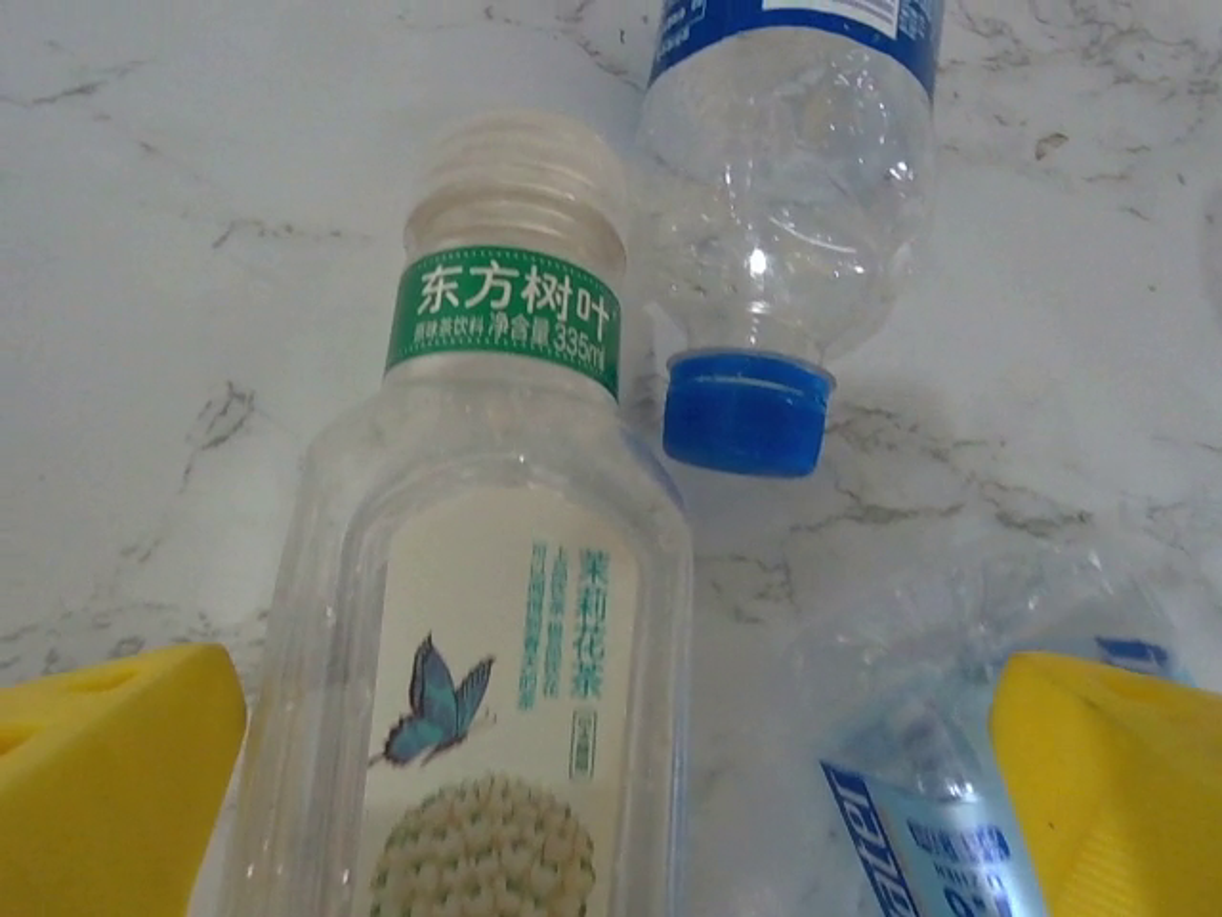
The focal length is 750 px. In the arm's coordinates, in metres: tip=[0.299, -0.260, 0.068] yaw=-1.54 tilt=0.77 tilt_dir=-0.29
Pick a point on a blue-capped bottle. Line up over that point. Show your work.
Blue-capped bottle: at (783, 211)
Where the gripper would land: (615, 688)
Gap right in the picture: about 0.032 m
Gap up in the picture: about 0.079 m
Picture right, in the arm's axes = (cos(yaw), sin(yaw)) = (cos(-1.54), sin(-1.54)) = (0.031, -1.000)
Picture up, in the arm's axes = (-sin(yaw), cos(yaw)) = (1.000, 0.031)
Move = gap right * picture right + gap up * picture up = 0.032 * (0.031, -1.000) + 0.079 * (1.000, 0.031) = (0.080, -0.030) m
Goal = tip + move = (0.299, -0.260) + (0.080, -0.030) = (0.379, -0.290) m
Distance to move = sqrt(0.080^2 + (-0.030)^2) = 0.085 m
Lined up before moving (within 0.02 m)? 0.085 >= 0.02, so no
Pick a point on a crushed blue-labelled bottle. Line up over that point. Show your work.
Crushed blue-labelled bottle: at (917, 803)
Where the gripper would land: (615, 688)
Gap right in the picture: about 0.054 m
Gap up in the picture: about -0.020 m
Picture right, in the arm's axes = (cos(yaw), sin(yaw)) = (cos(-1.54), sin(-1.54)) = (0.031, -1.000)
Picture up, in the arm's axes = (-sin(yaw), cos(yaw)) = (1.000, 0.031)
Move = gap right * picture right + gap up * picture up = 0.054 * (0.031, -1.000) + (-0.020) * (1.000, 0.031) = (-0.018, -0.055) m
Goal = tip + move = (0.299, -0.260) + (-0.018, -0.055) = (0.281, -0.315) m
Distance to move = sqrt((-0.018)^2 + (-0.055)^2) = 0.058 m
Lined up before moving (within 0.02 m)? 0.058 >= 0.02, so no
